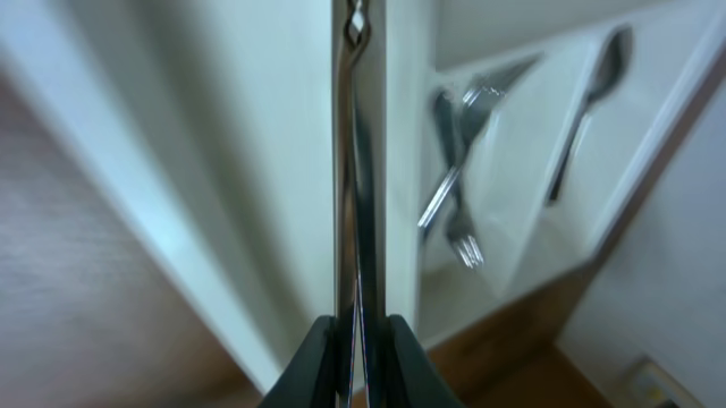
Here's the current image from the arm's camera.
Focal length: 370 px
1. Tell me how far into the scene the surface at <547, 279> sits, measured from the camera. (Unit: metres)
Around 0.354 m.
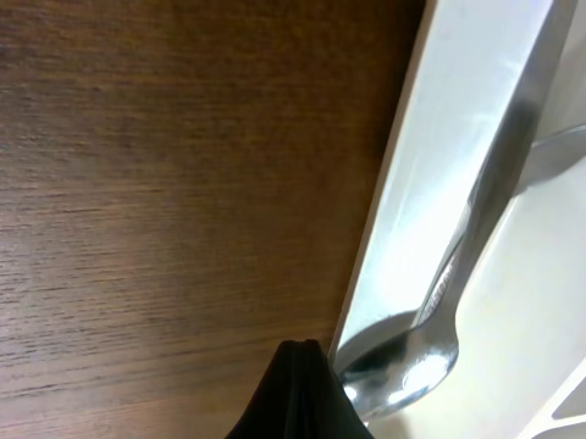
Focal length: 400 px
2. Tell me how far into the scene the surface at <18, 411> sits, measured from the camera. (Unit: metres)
Around 0.152 m.
